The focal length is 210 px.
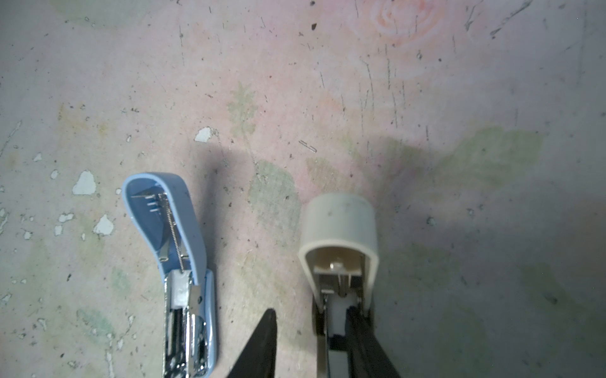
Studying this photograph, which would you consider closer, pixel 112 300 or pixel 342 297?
pixel 342 297

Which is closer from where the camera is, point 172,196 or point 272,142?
point 172,196

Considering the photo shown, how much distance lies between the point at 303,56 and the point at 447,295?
0.15m

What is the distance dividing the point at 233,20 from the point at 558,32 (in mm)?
187

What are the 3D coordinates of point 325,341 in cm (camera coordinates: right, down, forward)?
(0.8, 6.2, 9.9)

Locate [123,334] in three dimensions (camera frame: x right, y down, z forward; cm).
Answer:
(-12.2, 8.4, 14.1)

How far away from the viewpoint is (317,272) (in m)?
0.07

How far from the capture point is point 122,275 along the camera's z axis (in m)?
0.14

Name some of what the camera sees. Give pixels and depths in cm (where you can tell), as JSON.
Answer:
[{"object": "cream stapler", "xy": [339, 228]}, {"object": "blue stapler", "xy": [176, 262], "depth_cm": 12.0}]

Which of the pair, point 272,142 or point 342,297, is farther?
point 272,142

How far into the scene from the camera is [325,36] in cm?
13.3

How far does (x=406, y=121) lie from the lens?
4.72 inches

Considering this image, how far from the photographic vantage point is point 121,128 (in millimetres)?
156

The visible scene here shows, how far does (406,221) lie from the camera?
0.378 feet

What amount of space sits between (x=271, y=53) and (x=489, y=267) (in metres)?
0.17

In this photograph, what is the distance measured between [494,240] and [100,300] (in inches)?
9.61

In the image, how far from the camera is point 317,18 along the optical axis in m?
0.14

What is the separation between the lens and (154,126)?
0.15 m
